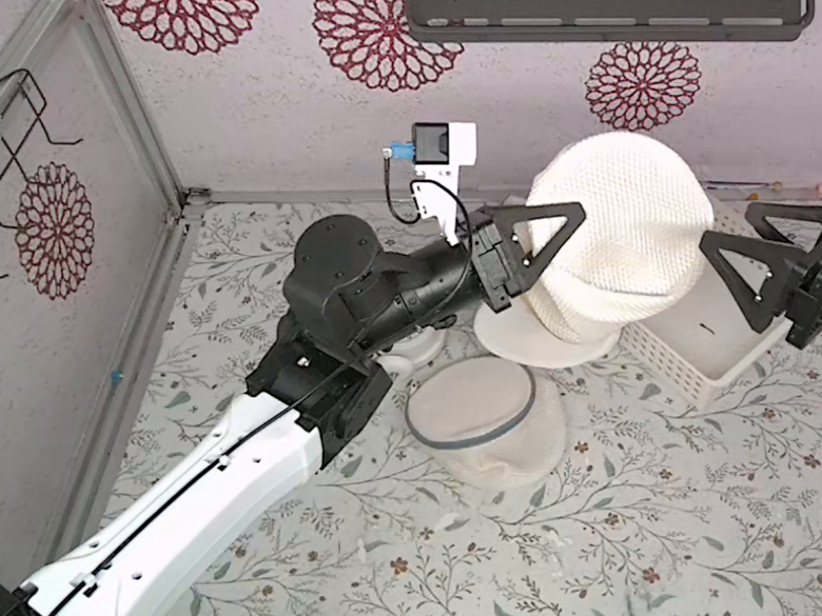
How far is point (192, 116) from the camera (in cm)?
115.3
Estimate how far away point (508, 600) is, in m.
0.85
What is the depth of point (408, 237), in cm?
118.6
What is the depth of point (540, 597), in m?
0.85
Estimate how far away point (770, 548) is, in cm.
88.4
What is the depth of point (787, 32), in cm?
95.4
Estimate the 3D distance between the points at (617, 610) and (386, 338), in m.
0.46
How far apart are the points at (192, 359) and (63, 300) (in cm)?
17.2
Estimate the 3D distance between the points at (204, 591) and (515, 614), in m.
0.34
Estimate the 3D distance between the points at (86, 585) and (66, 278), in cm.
68.5
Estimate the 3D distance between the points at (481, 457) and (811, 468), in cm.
40.2
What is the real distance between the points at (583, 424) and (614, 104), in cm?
49.1
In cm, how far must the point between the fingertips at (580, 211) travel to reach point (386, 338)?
18.2
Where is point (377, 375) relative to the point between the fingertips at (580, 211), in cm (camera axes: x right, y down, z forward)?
-15.0, 12.2, -6.4
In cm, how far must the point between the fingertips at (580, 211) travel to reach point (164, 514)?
36.0
